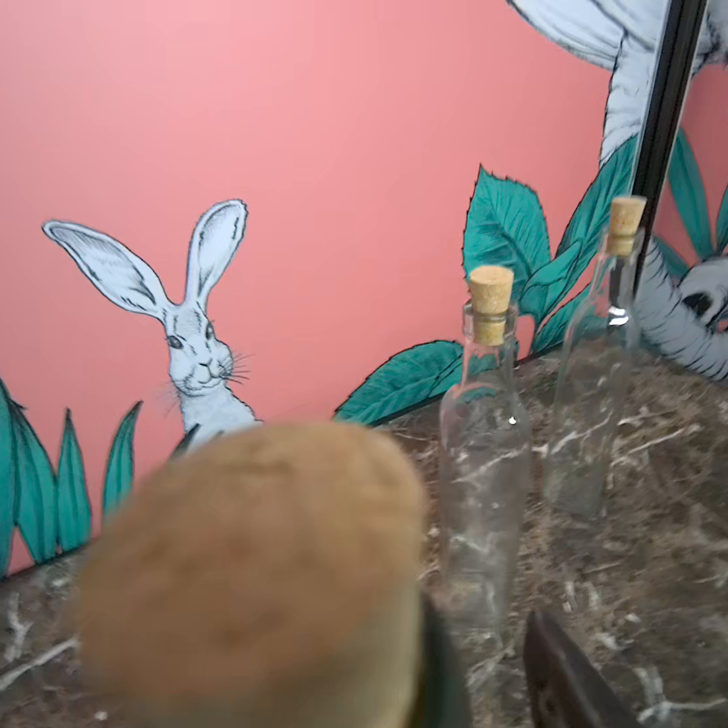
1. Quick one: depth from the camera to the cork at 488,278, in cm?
23.0 centimeters
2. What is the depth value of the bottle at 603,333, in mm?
349 millimeters
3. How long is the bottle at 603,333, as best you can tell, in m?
0.270 meters
